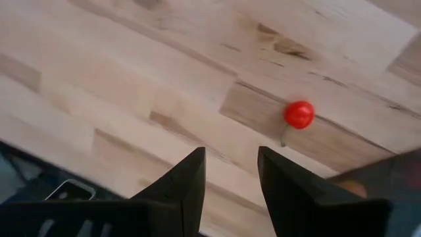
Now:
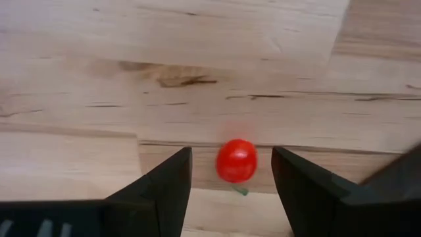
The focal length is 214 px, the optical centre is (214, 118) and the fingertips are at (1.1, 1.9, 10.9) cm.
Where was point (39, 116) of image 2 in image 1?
[183, 37]
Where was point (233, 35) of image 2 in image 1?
[335, 35]
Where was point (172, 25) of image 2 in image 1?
[304, 15]
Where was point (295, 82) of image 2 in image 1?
[356, 79]
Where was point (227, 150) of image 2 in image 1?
[295, 105]
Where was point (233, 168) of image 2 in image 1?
[294, 117]
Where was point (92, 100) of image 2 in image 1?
[225, 40]
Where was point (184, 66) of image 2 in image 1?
[296, 42]
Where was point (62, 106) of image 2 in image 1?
[202, 37]
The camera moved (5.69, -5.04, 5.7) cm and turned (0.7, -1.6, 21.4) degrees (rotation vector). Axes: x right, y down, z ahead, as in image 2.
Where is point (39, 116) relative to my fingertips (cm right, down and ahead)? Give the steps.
Same point in image 1: (183, 37)
Lens distortion: small
Without the rotation = (183, 37) rotated by (-0.7, 1.6, -21.4) degrees = (162, 56)
Parallax in x = 162 - 39 = 123 px
Pixels from centre = 162 - 214 = -52 px
Depth = (focal length * move right - pixels from centre * move ahead) / parallax = (214 * 5.69 - (-52) * 5.7) / 123 = (1217.66 - (-296.4)) / 123 = 1514.06 / 123 = 12.3 cm
Right of the camera ≈ -10.2 cm
Down from the camera ≈ -0.1 cm
Offset = (right, down, depth) - fingertips = (-10.2, -0.1, 12.3) - (1.1, 1.9, 10.9) = (-11.3, -2.0, 1.4) cm
Would the fingertips close on that exact spot? no
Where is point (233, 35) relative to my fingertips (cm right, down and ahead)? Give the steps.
Same point in image 1: (335, 35)
Lens distortion: small
Without the rotation = (335, 35) rotated by (-0.7, 1.6, -21.4) degrees = (303, -3)
Parallax in x = 303 - 233 = 70 px
Pixels from centre = 303 - 214 = 89 px
Depth = (focal length * move right - pixels from centre * move ahead) / parallax = (214 * 5.69 - 89 * 5.7) / 70 = (1217.66 - 507.3) / 70 = 710.36 / 70 = 10.1 cm
Right of the camera = (x - centre x) * depth / focal length = (233 - 214) * 10.1 / 214 = 0.9 cm
Down from the camera = (y - centre y) * depth / focal length = (35 - 118) * 10.1 / 214 = -3.9 cm
Offset = (right, down, depth) - fingertips = (0.9, -3.9, 10.1) - (1.1, 1.9, 10.9) = (-0.2, -5.8, -0.8) cm
Would the fingertips close on that exact spot? no
